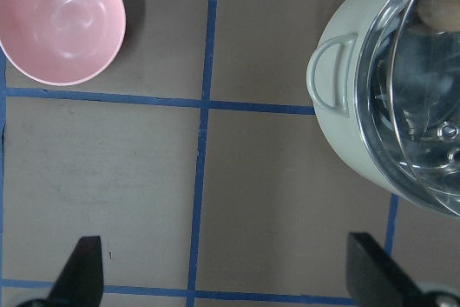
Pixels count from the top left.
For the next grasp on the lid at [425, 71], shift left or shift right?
Right
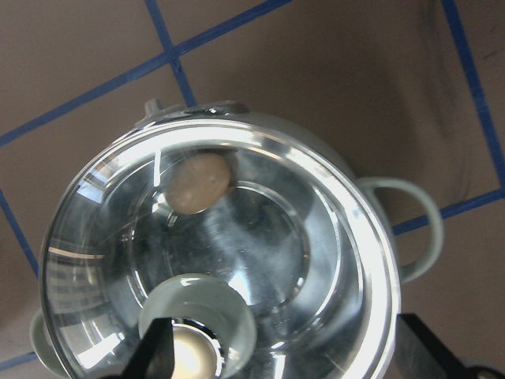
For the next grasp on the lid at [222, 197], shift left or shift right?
Left
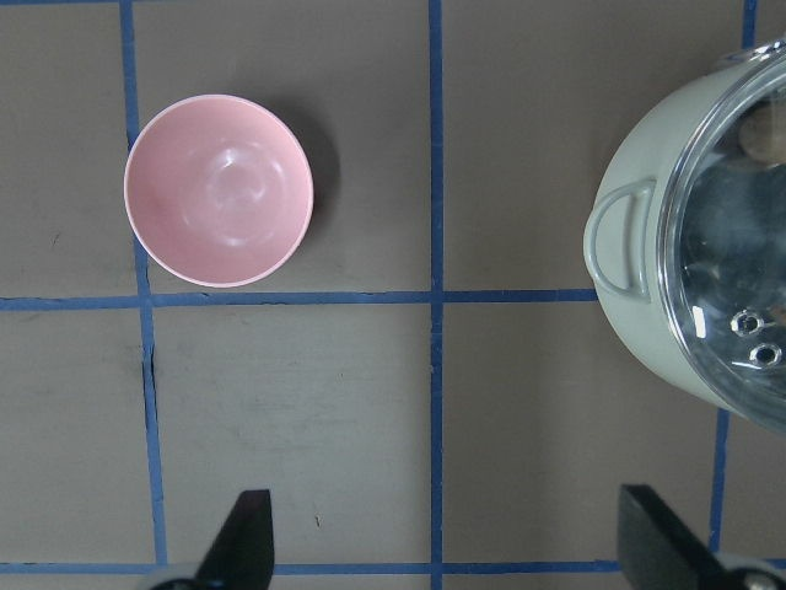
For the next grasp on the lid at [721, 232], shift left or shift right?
Right
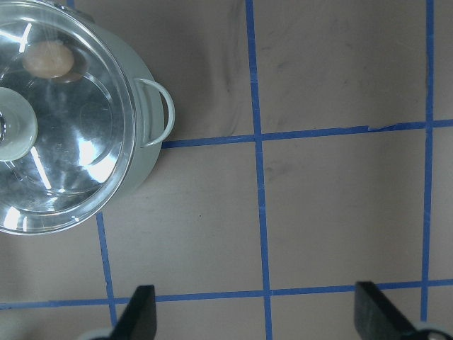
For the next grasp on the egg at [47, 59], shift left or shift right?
Left
